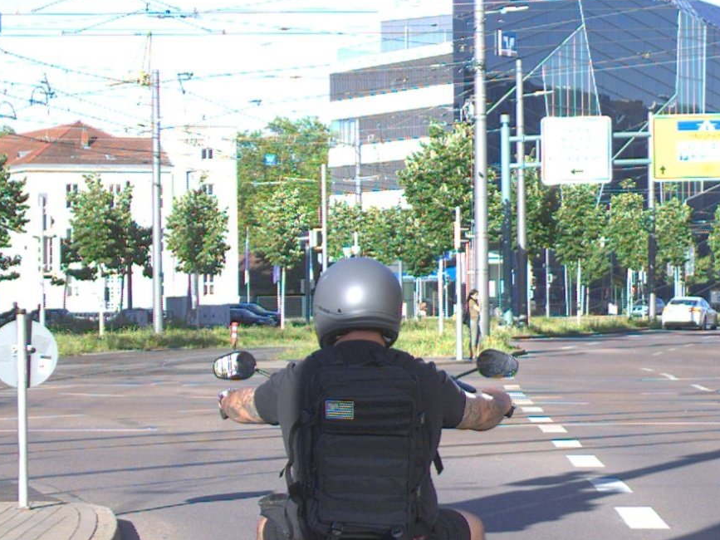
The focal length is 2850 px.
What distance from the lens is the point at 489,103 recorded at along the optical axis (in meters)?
71.6

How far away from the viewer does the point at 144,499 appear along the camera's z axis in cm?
1988

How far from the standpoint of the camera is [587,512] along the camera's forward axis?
18860 mm

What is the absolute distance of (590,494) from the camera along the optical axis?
67.2 feet

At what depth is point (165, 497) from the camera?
65.4 ft
